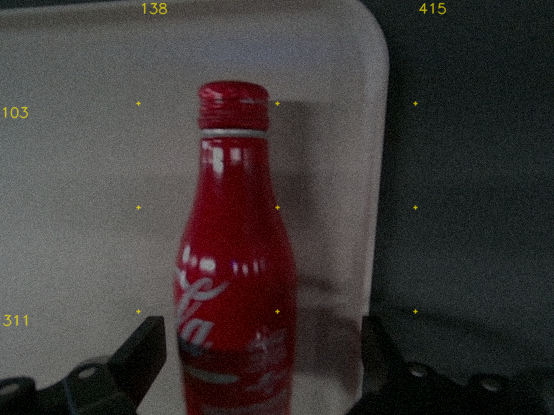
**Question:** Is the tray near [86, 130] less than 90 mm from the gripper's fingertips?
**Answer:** No

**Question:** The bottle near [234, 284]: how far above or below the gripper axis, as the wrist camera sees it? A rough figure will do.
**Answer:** Up: 29 mm

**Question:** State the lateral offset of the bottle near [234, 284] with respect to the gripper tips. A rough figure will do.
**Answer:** Left: 7 mm

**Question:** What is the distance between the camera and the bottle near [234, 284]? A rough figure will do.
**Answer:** 122 mm

